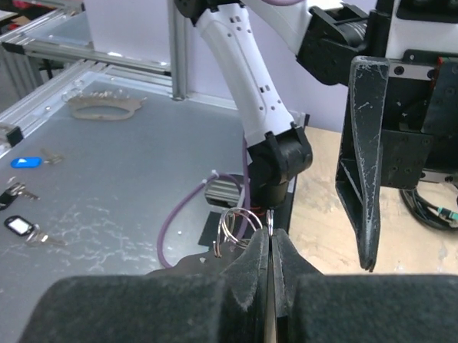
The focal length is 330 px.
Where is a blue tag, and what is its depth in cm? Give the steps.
Position in the image: (21, 163)
Endpoints: (11, 163), (40, 162)
Span in pixels = sqrt((40 - 11)^2 + (163 - 162)^2) = 29 px
True span: about 4.7 cm
Depth = focal length * true span / span in pixels = 330 * 4.7 / 29 = 53.5 cm
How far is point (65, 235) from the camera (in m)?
0.48
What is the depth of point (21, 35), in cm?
100.7
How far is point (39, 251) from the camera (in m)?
0.45
